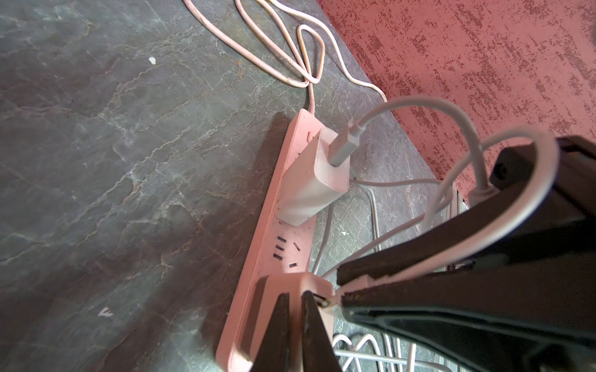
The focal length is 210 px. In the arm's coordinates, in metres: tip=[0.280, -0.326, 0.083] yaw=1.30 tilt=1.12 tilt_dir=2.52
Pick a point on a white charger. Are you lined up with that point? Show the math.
White charger: at (314, 183)
Where the gripper would land if lowered vertically: (264, 305)
Gap right in the image: about 0.009 m
Gap up in the image: about 0.058 m
Image right, in the arm's axes = (cos(yaw), sin(yaw)) = (cos(1.30), sin(1.30)) = (0.267, 0.964)
Image up, in the arm's axes = (-sin(yaw), cos(yaw)) = (-0.964, 0.267)
Move = gap right * image right + gap up * image up = 0.009 * (0.267, 0.964) + 0.058 * (-0.964, 0.267) = (-0.054, 0.024) m
Target = tip + move = (0.280, -0.326) + (-0.054, 0.024) = (0.226, -0.302) m
Distance to move = sqrt((-0.054)^2 + 0.024^2) = 0.059 m
Lined up (within 0.02 m)? 0.059 >= 0.02, so no
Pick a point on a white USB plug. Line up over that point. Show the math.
White USB plug: at (356, 286)
Where the gripper would land if lowered vertically: (264, 305)
Gap right in the image: about 0.016 m
Gap up in the image: about 0.006 m
Image right, in the arm's axes = (cos(yaw), sin(yaw)) = (cos(1.30), sin(1.30)) = (0.267, 0.964)
Image up, in the arm's axes = (-sin(yaw), cos(yaw)) = (-0.964, 0.267)
Move = gap right * image right + gap up * image up = 0.016 * (0.267, 0.964) + 0.006 * (-0.964, 0.267) = (-0.002, 0.017) m
Target = tip + move = (0.280, -0.326) + (-0.002, 0.017) = (0.278, -0.309) m
Distance to move = sqrt((-0.002)^2 + 0.017^2) = 0.017 m
Lined up before the move (within 0.02 m)? 0.017 < 0.02, so yes
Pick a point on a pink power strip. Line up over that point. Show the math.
Pink power strip: at (283, 232)
Where the gripper would land if lowered vertically: (264, 305)
Gap right in the image: about 0.021 m
Gap up in the image: about 0.048 m
Image right, in the arm's axes = (cos(yaw), sin(yaw)) = (cos(1.30), sin(1.30)) = (0.267, 0.964)
Image up, in the arm's axes = (-sin(yaw), cos(yaw)) = (-0.964, 0.267)
Move = gap right * image right + gap up * image up = 0.021 * (0.267, 0.964) + 0.048 * (-0.964, 0.267) = (-0.041, 0.033) m
Target = tip + move = (0.280, -0.326) + (-0.041, 0.033) = (0.239, -0.293) m
Distance to move = sqrt((-0.041)^2 + 0.033^2) = 0.053 m
Lined up before the move (within 0.02 m)? 0.053 >= 0.02, so no
